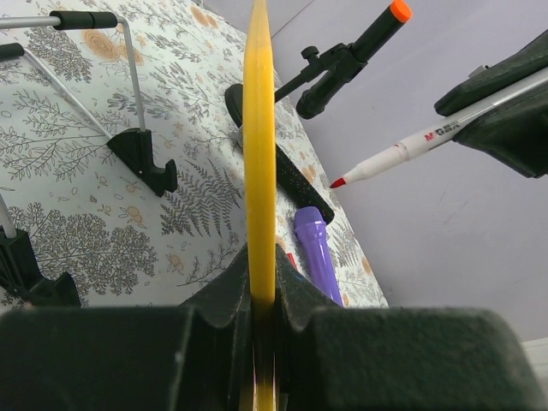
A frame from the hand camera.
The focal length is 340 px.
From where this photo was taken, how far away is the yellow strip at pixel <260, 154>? Looks like 6.7 centimetres.
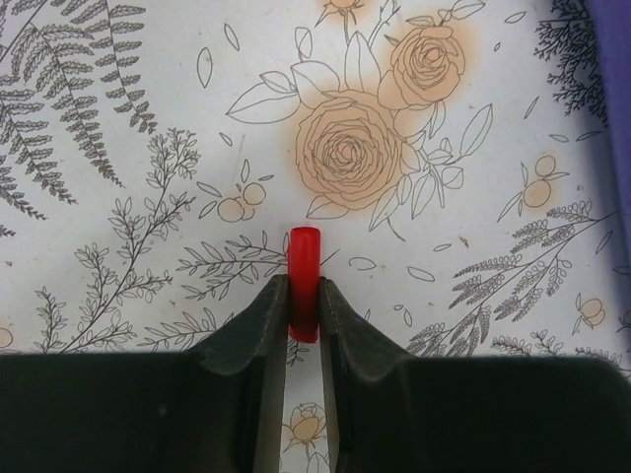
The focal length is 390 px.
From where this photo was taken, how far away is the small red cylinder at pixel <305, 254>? Looks like 13.6 centimetres.
